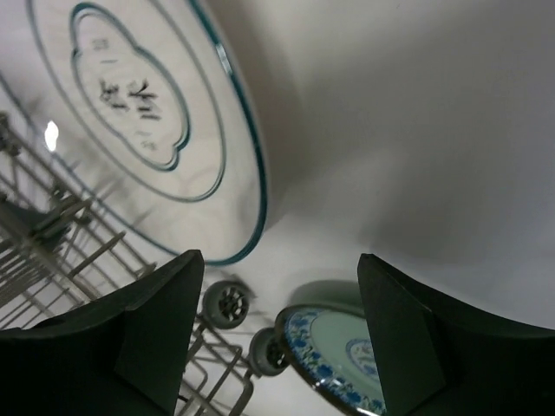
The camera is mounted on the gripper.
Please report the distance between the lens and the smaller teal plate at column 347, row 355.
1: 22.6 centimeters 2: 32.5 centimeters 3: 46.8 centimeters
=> 1: 22.6 centimeters
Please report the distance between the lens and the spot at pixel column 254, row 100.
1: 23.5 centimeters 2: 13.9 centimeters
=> 2: 13.9 centimeters
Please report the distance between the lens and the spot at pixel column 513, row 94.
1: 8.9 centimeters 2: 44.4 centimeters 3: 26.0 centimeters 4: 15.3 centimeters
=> 1: 8.9 centimeters
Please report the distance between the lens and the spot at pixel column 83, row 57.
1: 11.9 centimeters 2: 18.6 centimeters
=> 2: 18.6 centimeters
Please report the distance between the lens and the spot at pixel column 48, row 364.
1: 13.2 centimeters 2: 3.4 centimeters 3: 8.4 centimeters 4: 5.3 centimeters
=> 4: 5.3 centimeters
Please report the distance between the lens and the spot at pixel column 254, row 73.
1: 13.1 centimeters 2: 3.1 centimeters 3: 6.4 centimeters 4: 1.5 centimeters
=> 1: 13.1 centimeters
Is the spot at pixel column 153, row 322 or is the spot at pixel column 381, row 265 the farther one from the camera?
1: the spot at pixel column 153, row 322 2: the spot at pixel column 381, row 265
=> 2: the spot at pixel column 381, row 265
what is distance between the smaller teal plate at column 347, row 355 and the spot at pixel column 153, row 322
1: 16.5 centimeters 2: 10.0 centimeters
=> 1: 16.5 centimeters
